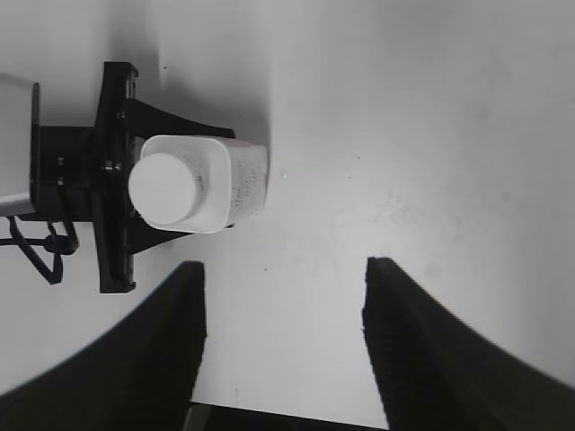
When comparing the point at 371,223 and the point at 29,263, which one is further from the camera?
the point at 29,263

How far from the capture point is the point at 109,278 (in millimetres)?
297

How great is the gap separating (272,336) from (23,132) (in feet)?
0.790

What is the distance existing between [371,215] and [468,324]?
10.9 cm

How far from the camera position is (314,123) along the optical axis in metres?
0.333

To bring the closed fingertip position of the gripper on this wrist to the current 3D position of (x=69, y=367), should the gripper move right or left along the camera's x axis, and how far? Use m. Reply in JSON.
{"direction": "left", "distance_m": 0.034}

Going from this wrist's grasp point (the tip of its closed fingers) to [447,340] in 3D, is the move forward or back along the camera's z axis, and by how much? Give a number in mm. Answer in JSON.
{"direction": "back", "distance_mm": 42}

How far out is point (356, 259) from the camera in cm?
34.4

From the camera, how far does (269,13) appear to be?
327 mm

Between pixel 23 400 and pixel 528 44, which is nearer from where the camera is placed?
pixel 23 400

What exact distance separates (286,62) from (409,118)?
0.327 ft

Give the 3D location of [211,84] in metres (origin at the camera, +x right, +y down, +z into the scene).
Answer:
(-0.061, -0.089, 0.345)

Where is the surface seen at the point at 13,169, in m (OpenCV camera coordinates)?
(-0.137, -0.015, 0.222)

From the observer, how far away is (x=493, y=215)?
316mm

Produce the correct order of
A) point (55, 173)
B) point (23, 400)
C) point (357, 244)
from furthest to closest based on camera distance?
point (357, 244) → point (55, 173) → point (23, 400)

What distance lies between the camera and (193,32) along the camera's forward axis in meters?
0.341

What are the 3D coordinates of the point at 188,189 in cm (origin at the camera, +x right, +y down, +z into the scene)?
(-5.3, -0.5, 23.1)

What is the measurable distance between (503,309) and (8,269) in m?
0.429

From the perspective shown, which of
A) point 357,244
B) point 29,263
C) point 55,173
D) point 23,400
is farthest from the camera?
point 29,263

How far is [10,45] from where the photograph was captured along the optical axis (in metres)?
0.375

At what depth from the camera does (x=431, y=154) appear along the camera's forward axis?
0.318m

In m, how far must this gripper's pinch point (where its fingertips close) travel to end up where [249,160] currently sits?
0.177

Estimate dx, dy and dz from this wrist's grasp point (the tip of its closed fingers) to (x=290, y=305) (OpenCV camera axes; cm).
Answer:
(0.2, 6.2, 24.2)

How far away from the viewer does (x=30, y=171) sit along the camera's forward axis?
0.744 feet

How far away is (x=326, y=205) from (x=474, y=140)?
0.115 meters

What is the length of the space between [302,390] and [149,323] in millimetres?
322

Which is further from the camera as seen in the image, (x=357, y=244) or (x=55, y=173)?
(x=357, y=244)
